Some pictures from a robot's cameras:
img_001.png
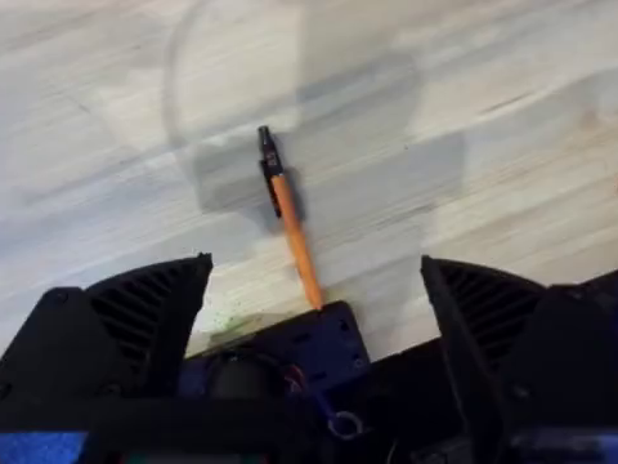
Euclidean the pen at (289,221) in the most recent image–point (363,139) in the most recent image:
3.1 inches
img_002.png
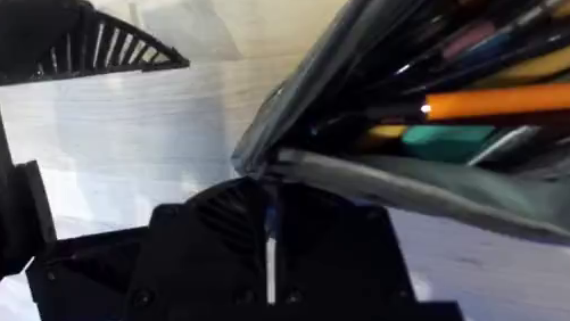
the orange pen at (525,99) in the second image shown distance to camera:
7.4 inches
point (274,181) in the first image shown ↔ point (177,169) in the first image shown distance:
2.7 inches
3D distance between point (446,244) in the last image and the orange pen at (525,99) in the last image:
3.7 inches
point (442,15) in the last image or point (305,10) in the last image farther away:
point (305,10) in the last image
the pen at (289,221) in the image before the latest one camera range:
13.5 inches
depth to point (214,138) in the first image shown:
12.7 inches
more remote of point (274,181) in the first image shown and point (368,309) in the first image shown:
point (368,309) in the first image shown
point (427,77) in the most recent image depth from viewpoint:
8.3 inches
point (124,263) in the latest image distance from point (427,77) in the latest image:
7.5 inches
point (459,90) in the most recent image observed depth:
7.7 inches
